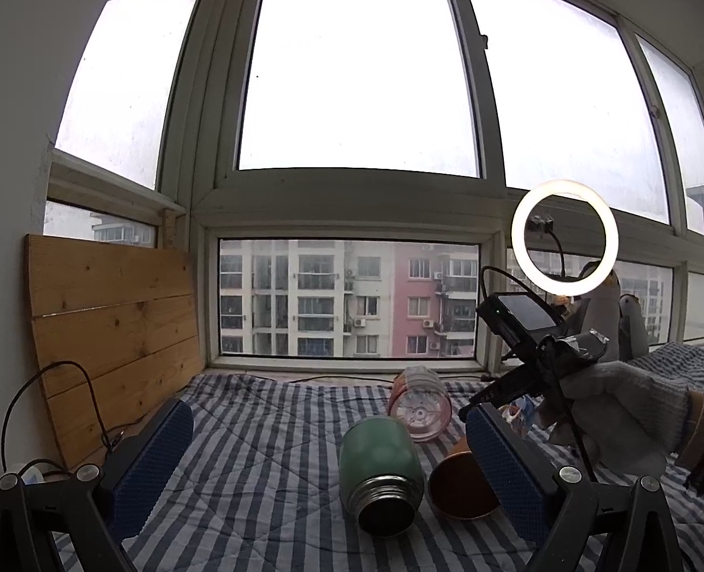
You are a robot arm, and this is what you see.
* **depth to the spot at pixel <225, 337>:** 76.1 cm.
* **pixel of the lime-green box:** Not in frame.
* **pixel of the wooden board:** <112, 323>
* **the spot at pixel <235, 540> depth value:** 19.5 cm.
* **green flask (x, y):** <380, 470>
